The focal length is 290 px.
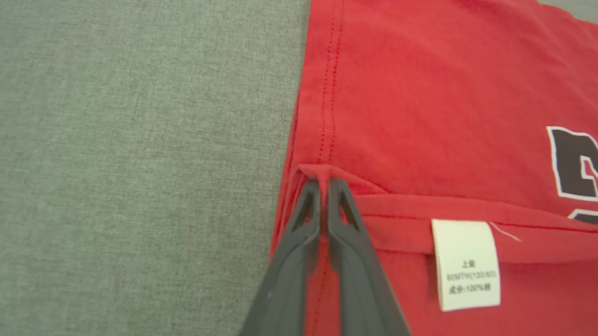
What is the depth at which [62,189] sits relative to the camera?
128 mm

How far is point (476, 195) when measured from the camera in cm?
13.9

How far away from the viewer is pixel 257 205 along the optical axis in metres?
0.13

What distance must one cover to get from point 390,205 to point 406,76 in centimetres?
7.7

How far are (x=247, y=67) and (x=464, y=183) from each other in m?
0.12

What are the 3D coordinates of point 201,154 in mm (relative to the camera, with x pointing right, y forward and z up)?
(-44, 135, 6)

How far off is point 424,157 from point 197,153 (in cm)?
10.9

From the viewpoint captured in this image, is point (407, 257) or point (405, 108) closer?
point (407, 257)

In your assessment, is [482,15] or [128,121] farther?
[482,15]

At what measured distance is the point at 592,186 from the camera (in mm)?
145

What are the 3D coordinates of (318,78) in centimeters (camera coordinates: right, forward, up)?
(0.9, 14.6, 4.6)

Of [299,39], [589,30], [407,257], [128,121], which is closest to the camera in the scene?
[407,257]

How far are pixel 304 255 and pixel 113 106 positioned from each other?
12.2 centimetres

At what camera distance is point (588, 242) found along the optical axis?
121mm

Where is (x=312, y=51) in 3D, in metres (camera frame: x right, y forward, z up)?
(0.007, 0.150, 0.061)

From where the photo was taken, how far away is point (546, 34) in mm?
174

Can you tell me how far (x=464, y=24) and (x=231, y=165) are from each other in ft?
0.54

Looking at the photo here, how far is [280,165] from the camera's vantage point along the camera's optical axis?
136 millimetres

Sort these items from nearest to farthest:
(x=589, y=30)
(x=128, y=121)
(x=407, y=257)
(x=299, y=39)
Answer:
(x=407, y=257) → (x=128, y=121) → (x=299, y=39) → (x=589, y=30)

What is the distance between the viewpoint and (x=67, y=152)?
132 millimetres

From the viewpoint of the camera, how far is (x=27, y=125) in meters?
0.14

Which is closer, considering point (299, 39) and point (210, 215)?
point (210, 215)

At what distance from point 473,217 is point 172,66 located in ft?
0.52
